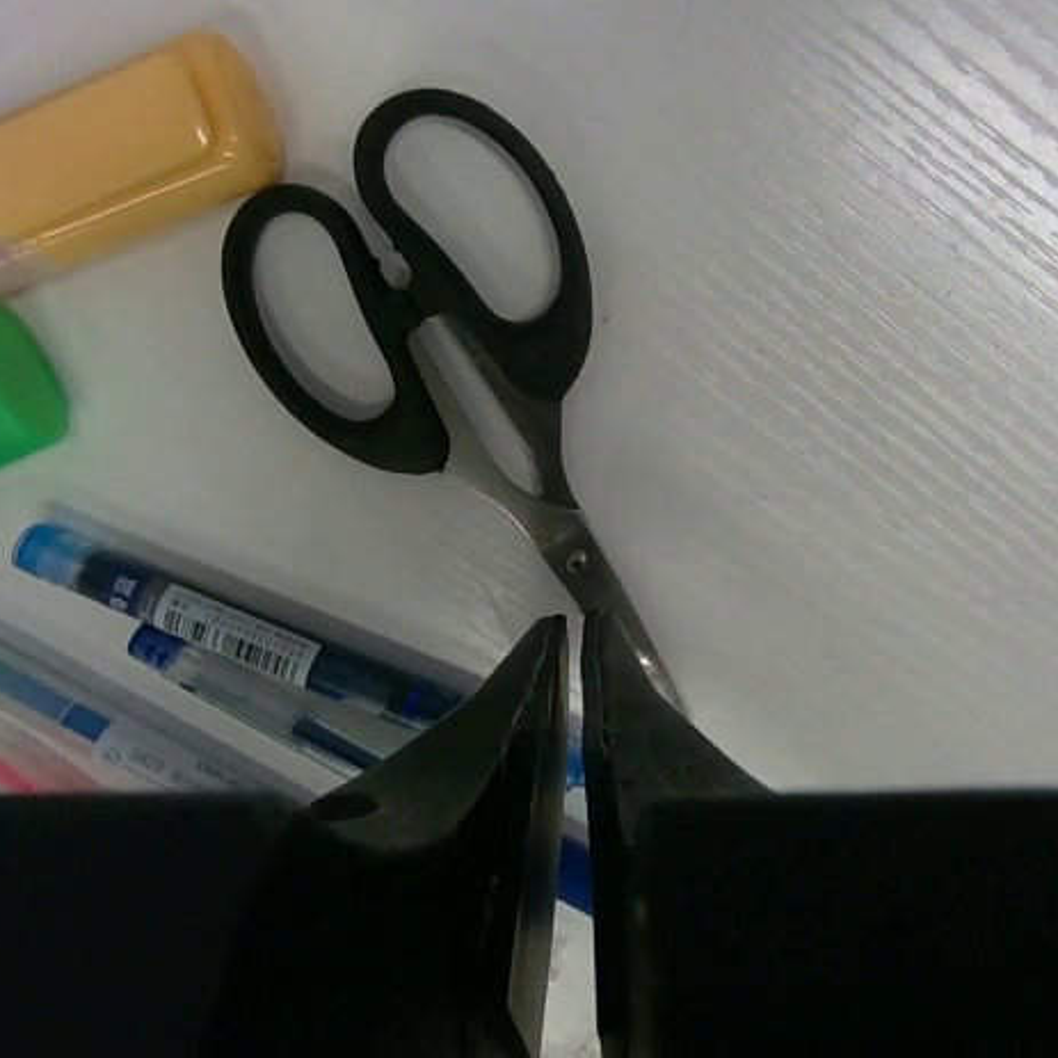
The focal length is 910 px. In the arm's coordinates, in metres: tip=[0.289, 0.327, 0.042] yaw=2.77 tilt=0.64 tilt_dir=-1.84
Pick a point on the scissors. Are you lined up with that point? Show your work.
Scissors: at (529, 362)
Spot straight below the gripper: (583, 608)
Offset right in the image ≈ -0.008 m
Offset up in the image ≈ 0.043 m
Image right, in the arm's axes = (cos(yaw), sin(yaw)) = (cos(2.77), sin(2.77)) = (-0.932, 0.363)
Image up, in the arm's axes = (-sin(yaw), cos(yaw)) = (-0.363, -0.932)
Move = offset right × image right + offset up × image up = -0.008 × (-0.932, 0.363) + 0.043 × (-0.363, -0.932) = (-0.008, -0.043) m
New position = tip + move = (0.289, 0.327) + (-0.008, -0.043) = (0.281, 0.284) m
Distance to move = √((-0.008)² + (-0.043)²) = 0.044 m
Lined up (within 0.02 m)? 0.044 ≥ 0.02, so no
